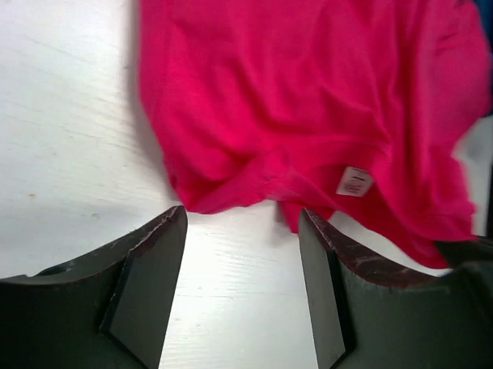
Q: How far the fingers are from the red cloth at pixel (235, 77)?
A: The red cloth at pixel (235, 77) lies roughly 9.7 centimetres from the fingertips.
